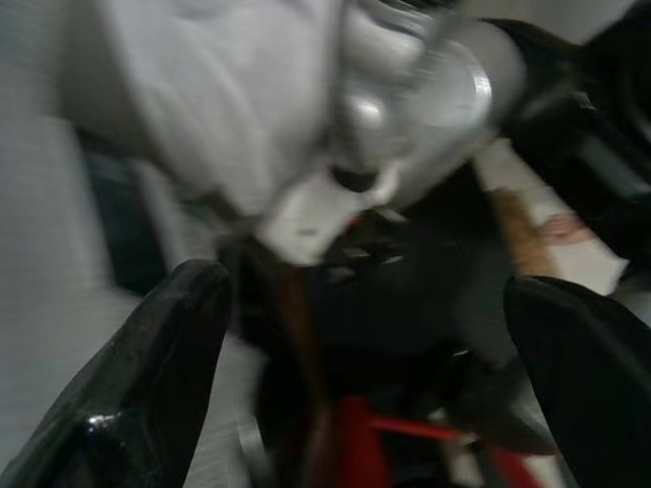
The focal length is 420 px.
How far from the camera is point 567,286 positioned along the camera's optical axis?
0.08m

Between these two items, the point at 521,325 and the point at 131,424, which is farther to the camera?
the point at 521,325

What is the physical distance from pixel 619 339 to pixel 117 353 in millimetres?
79

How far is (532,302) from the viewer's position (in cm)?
8.8

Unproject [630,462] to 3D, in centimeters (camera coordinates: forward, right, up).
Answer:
(6.3, 4.6, -3.4)

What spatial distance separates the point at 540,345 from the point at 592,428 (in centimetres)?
1.8

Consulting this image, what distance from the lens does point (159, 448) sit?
0.06 metres

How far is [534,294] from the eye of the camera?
0.09m

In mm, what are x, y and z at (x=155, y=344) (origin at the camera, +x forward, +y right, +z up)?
(64, -27, -16)

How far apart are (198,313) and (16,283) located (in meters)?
0.14

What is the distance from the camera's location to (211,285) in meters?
0.09

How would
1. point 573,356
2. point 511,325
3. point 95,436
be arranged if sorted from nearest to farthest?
point 95,436
point 573,356
point 511,325

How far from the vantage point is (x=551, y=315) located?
81 mm

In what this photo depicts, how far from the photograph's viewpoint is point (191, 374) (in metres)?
0.07

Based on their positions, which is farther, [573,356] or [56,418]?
[573,356]

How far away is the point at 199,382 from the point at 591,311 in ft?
0.24

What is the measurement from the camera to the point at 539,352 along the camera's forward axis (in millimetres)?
85

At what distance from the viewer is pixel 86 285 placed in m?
0.22

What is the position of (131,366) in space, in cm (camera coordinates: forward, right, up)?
(6.0, -2.9, -1.8)

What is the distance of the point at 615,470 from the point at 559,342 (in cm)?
2.2

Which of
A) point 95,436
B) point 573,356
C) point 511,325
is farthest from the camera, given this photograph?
point 511,325

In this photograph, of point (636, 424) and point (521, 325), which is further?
point (521, 325)
